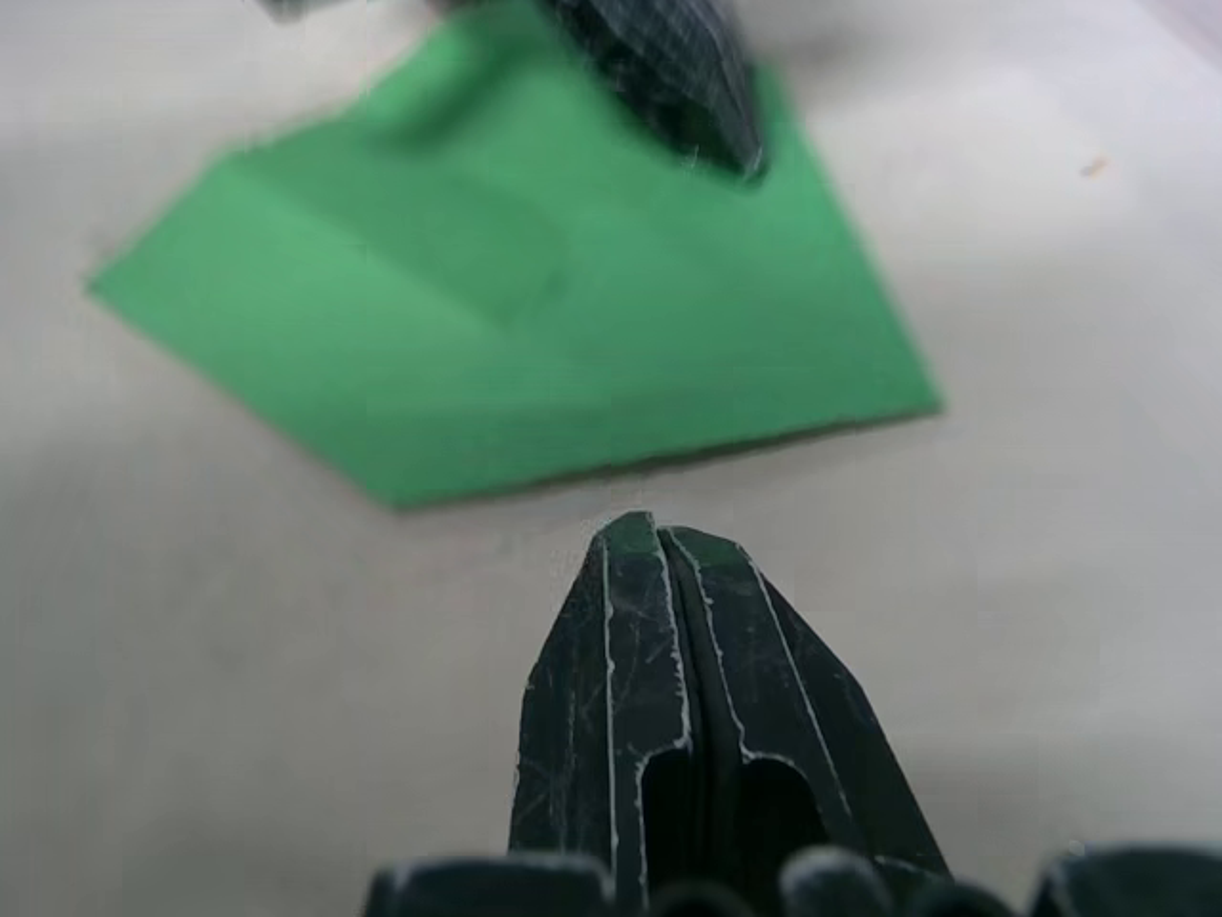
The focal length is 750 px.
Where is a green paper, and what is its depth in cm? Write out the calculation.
Location: (464, 285)
Edges: (118, 313), (827, 185)
Size in pixels = sqrt((827 - 118)^2 + (313 - 185)^2) = 720 px
Actual size: about 15.4 cm
Depth = focal length * actual size / size in pixels = 750 * 15.4 / 720 = 16.0 cm
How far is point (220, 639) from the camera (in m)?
0.119
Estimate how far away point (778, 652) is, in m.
0.068
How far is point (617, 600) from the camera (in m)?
0.072
